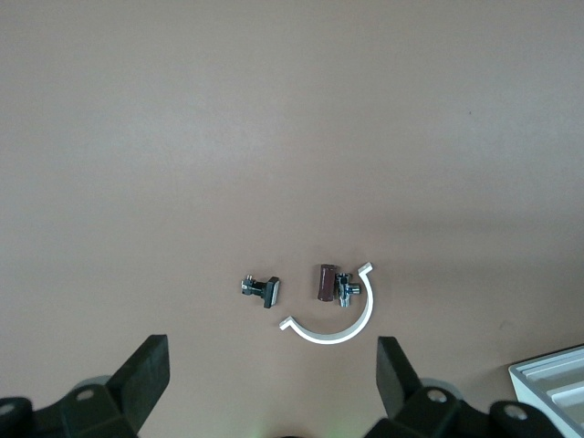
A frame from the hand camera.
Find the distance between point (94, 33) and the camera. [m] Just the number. 0.59
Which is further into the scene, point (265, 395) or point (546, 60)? point (265, 395)
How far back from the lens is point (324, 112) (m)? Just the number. 0.60
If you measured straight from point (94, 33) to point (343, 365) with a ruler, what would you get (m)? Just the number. 0.73
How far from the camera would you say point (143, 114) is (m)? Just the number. 0.61
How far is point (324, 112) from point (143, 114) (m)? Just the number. 0.31
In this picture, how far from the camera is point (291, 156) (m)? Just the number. 0.61
